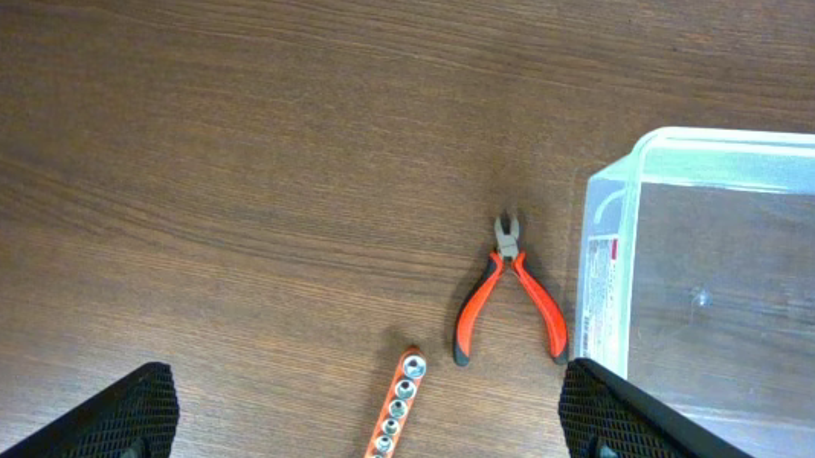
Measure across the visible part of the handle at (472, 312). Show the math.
Real size ≈ 8.1 cm
Edge pixels: (455, 360), (495, 253)
Size in the image = √((495 - 455)² + (360 - 253)²) = 114 px
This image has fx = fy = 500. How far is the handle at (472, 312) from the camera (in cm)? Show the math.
Distance from the camera = focal length · real size / size in the image = 500 · 8.1 / 114 = 35.5 cm
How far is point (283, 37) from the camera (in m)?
0.38
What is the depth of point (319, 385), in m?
0.36
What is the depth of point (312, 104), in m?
0.38
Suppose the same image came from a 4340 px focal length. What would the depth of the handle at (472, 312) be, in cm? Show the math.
Distance from the camera = focal length · real size / size in the image = 4340 · 8.1 / 114 = 308.4 cm
